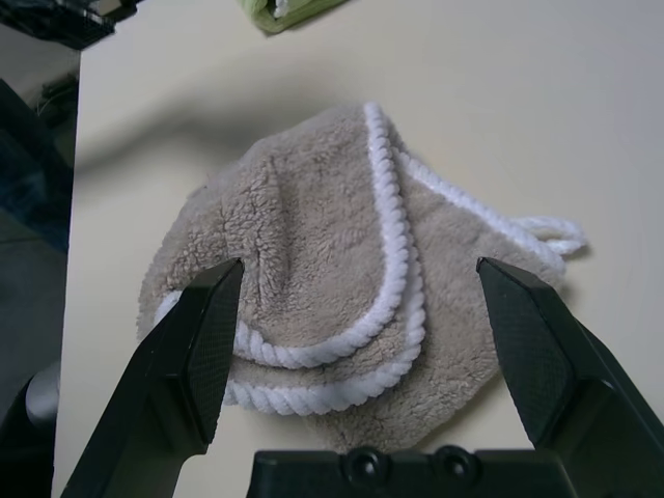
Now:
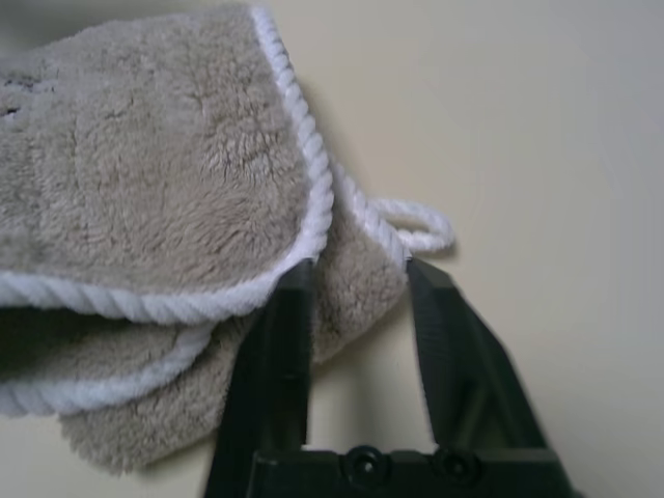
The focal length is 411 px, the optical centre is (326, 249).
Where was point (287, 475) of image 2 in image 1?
on the gripper
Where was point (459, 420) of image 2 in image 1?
on the gripper
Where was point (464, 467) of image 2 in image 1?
on the gripper
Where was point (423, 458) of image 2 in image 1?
on the gripper
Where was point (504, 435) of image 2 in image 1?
on the gripper
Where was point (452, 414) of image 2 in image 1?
on the gripper
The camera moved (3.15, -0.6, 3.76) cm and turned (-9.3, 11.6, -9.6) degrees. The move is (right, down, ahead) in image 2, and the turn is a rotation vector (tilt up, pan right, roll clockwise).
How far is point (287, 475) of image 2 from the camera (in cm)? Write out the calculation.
Same point in image 1: it moves with the camera, so can't triangulate
Estimated depth ≈ 6.0 cm
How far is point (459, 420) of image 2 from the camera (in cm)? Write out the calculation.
Same point in image 1: it moves with the camera, so can't triangulate
Estimated depth ≈ 8.2 cm
